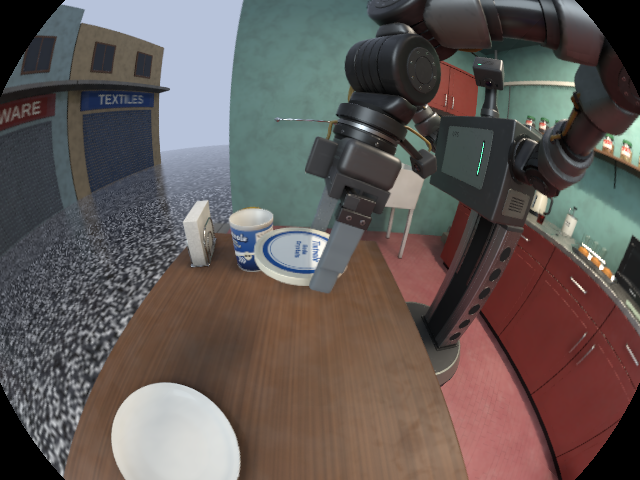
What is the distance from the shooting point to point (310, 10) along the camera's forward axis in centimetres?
121.1

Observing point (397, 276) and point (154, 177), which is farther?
point (154, 177)

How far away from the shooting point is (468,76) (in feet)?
4.330

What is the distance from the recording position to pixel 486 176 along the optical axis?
1.344 feet

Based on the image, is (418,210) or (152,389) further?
(418,210)

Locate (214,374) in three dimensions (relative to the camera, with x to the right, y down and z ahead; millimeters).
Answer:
(-163, 208, 252)

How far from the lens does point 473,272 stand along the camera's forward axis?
2.152 ft

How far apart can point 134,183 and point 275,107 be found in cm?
543.7

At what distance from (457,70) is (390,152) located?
238.2 cm

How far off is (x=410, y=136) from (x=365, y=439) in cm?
239.1

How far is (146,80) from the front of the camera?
4.563 meters

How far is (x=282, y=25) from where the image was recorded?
1.297m

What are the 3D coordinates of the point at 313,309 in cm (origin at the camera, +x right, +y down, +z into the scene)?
(-1.3, 13.8, 40.4)

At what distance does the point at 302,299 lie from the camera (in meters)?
0.426

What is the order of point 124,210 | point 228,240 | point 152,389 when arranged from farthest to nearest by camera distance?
1. point 124,210
2. point 228,240
3. point 152,389

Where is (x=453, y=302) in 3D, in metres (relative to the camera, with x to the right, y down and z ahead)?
(0.578, 0.271, 0.761)

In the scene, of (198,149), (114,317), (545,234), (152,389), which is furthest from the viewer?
(198,149)

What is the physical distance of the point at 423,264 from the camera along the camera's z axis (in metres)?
1.908

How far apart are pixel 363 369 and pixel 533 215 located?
5.990ft

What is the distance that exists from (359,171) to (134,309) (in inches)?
68.49

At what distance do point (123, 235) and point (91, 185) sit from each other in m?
5.061

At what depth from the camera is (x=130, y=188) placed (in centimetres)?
377.7

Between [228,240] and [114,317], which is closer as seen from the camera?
[228,240]
